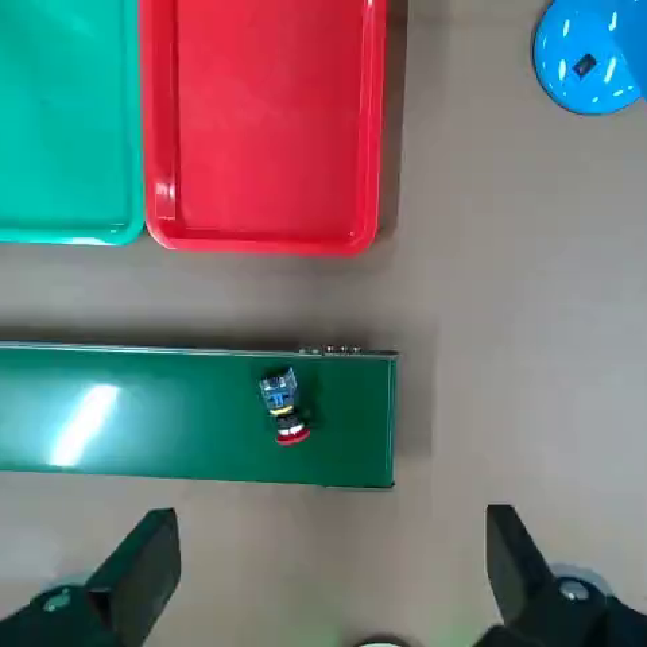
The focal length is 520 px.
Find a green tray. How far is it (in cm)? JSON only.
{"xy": [77, 410], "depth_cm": 58.9}
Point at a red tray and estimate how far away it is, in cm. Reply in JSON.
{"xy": [263, 88], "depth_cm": 58.7}
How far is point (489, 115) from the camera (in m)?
0.586
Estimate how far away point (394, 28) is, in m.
0.573
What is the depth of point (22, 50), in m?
0.589
